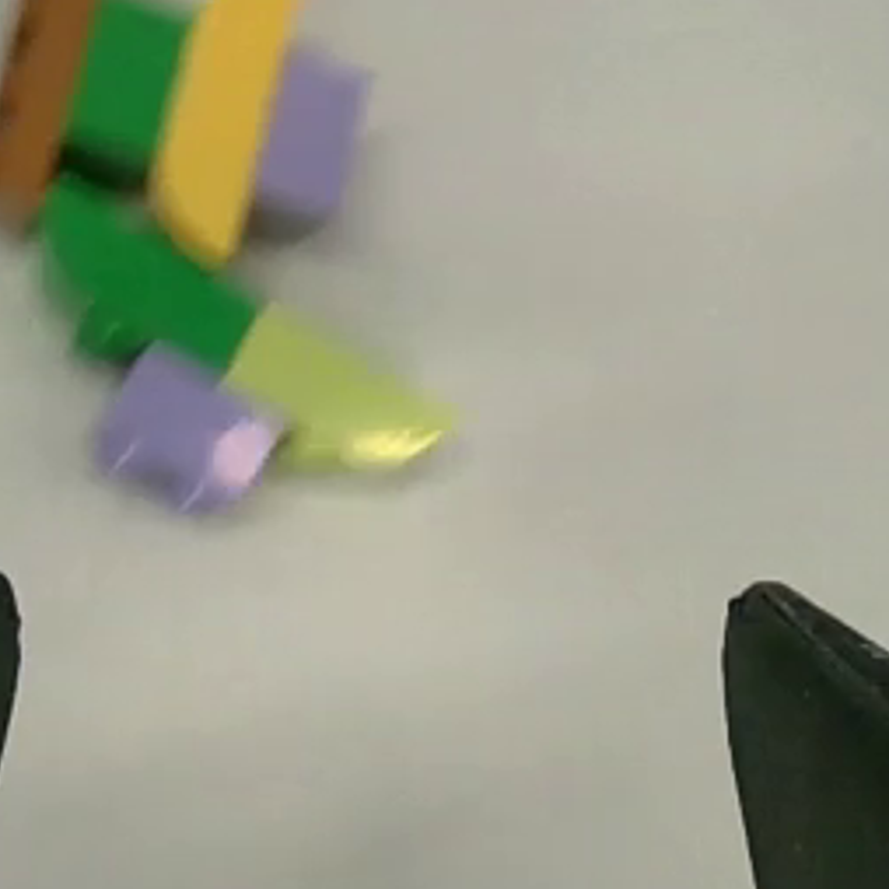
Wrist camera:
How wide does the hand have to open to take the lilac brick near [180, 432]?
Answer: Roughly 1.3 inches
